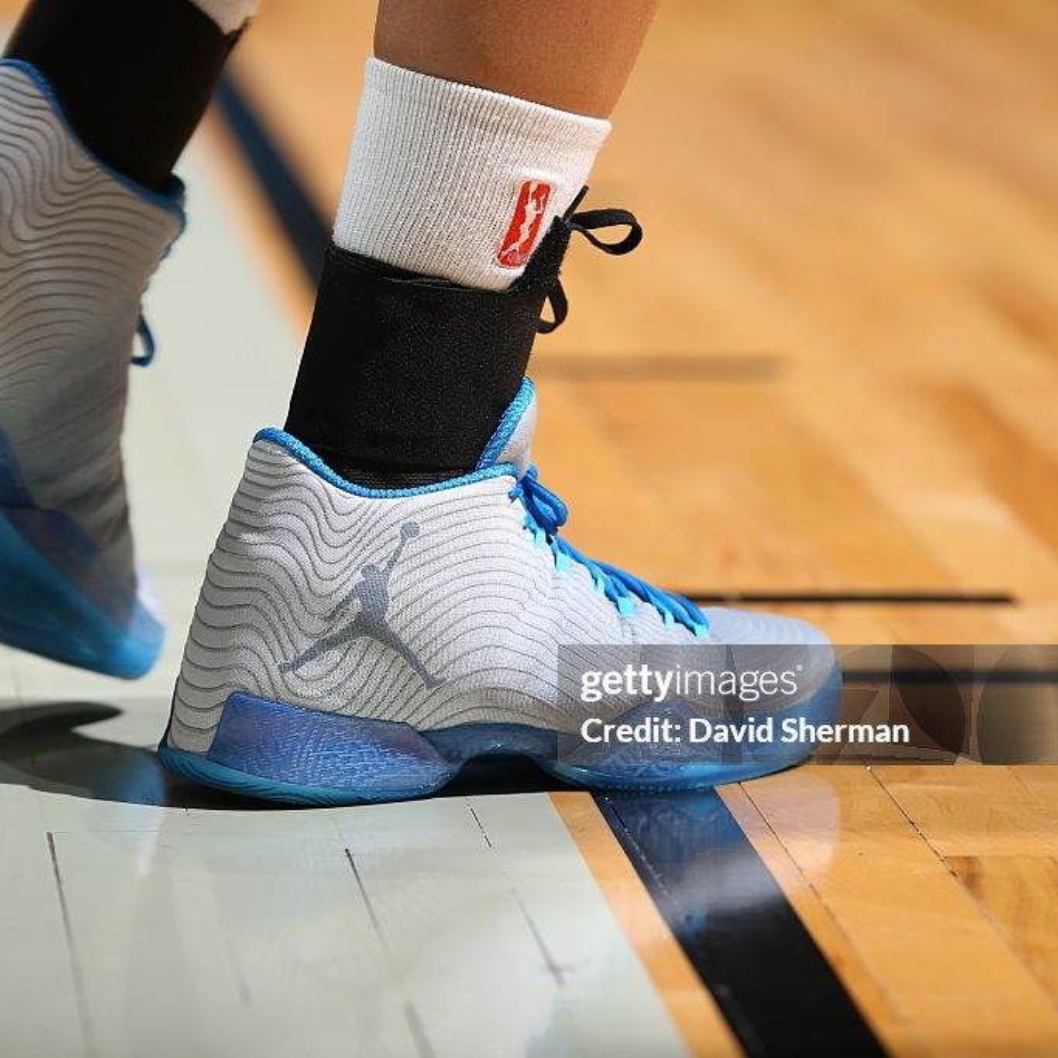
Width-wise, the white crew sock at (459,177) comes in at 0.10m.
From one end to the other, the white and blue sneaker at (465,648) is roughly 0.29m.
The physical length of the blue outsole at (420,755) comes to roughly 0.29m.
